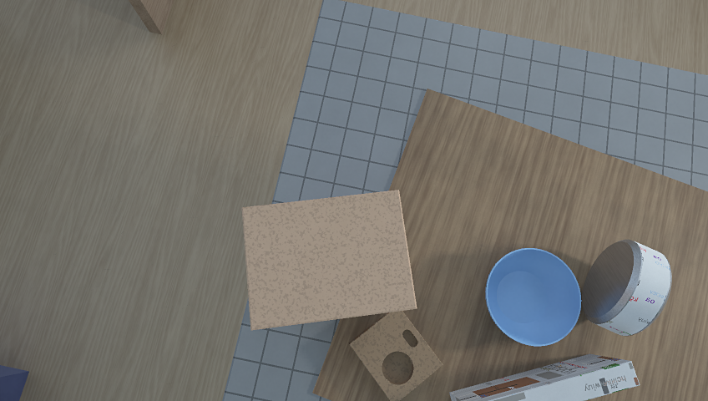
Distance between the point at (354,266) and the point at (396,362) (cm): 24.4
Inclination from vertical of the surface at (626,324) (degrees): 30
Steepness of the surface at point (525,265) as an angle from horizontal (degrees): 45
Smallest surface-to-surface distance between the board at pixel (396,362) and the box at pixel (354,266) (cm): 0.8
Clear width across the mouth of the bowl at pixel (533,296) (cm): 8.8
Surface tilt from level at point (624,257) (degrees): 90
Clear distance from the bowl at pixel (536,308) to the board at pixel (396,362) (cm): 6.2
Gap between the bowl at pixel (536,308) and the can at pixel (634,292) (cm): 0.9
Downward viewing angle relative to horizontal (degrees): 77
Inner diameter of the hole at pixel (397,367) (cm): 3.0
